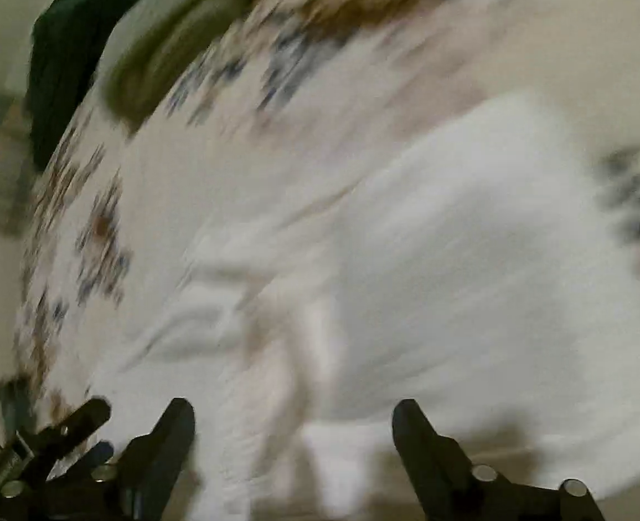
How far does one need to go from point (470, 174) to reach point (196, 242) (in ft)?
0.789

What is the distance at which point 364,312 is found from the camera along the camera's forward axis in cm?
20.4

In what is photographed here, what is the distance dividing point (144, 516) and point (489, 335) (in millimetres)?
170

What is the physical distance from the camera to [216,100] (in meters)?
0.346

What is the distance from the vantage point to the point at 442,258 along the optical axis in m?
0.185

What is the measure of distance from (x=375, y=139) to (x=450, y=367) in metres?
0.154

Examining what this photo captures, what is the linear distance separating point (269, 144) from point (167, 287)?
0.577ft

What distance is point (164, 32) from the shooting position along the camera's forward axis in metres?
0.383

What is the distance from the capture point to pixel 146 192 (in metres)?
0.393

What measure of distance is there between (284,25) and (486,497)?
1.340 feet

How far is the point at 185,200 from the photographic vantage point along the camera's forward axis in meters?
0.333

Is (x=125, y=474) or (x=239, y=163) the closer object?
(x=125, y=474)

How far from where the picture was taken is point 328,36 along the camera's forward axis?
26.9 centimetres

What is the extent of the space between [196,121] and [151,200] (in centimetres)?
11.2

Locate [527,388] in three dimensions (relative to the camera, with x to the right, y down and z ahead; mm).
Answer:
(108, 60, 142)

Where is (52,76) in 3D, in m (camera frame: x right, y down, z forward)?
(-0.866, -0.683, 0.768)

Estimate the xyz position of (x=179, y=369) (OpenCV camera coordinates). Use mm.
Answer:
(-133, 101, 292)

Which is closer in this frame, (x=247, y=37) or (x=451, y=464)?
(x=451, y=464)

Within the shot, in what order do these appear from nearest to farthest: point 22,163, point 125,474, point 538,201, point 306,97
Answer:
point 125,474, point 538,201, point 306,97, point 22,163

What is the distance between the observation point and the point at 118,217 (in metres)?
0.438

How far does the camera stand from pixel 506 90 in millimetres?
180

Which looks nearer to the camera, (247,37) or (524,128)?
(524,128)

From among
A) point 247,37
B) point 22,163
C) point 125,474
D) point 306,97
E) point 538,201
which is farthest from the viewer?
point 22,163
